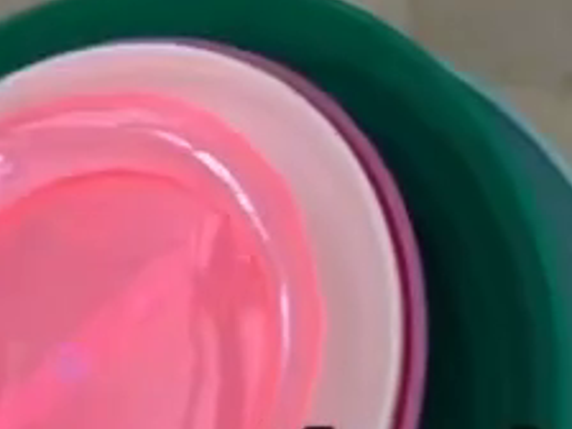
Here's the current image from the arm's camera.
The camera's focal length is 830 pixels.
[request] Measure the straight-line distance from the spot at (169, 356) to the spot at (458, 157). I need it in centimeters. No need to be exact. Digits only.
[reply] 9
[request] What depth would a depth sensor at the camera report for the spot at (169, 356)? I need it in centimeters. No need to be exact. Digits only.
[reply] 22
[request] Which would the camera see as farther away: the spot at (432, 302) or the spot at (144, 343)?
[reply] spot at (144, 343)
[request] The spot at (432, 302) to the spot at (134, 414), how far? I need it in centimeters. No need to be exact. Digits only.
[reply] 8
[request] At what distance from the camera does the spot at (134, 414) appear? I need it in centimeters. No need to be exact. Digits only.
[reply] 21
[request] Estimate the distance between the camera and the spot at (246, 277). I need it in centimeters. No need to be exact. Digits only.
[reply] 21
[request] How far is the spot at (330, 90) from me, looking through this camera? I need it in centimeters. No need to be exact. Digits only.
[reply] 22
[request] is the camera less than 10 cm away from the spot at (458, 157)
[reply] nope
